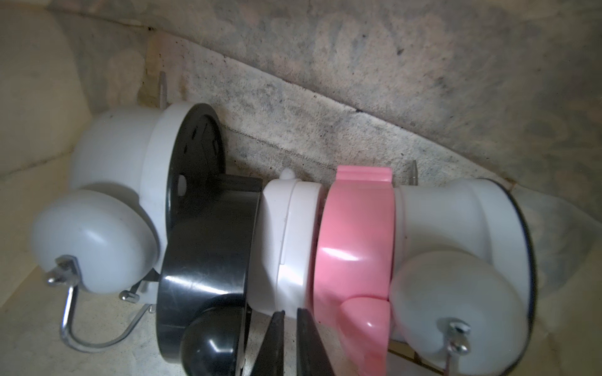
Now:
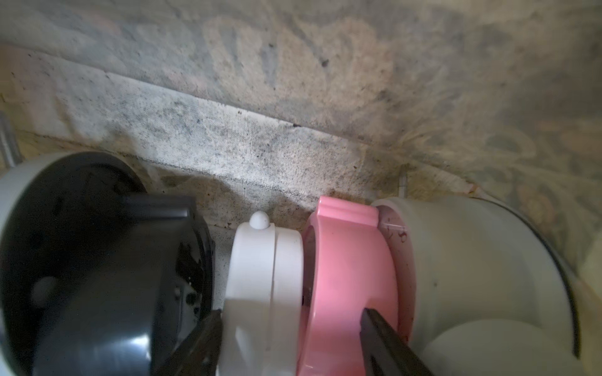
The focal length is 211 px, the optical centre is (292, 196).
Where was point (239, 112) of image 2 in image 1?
[314, 96]
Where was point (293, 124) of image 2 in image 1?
[356, 109]
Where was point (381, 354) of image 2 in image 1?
on the gripper
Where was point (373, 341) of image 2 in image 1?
on the gripper
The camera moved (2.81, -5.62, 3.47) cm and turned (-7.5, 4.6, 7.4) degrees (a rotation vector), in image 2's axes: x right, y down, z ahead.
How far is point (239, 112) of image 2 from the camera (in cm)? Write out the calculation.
In image 1: (314, 96)
Lens distortion: small, but non-square pixels can throw off triangulation
Estimated depth ≈ 13.2 cm
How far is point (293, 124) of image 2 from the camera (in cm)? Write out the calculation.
In image 1: (356, 109)
Lens distortion: small
Without the rotation = (356, 109) rotated by (7.5, -4.6, -7.4) degrees = (328, 70)
Disparity in y = 70 - 124 = -54 px
Pixels from centre = 70 - 196 = -126 px
Depth = (focal length * move down - pixels from centre * move ahead) / disparity = (211 * (-5.62) - (-126) * 3.47) / (-54) = (-1185.82 - (-437.22)) / (-54) = -748.6 / (-54) = 13.9 cm
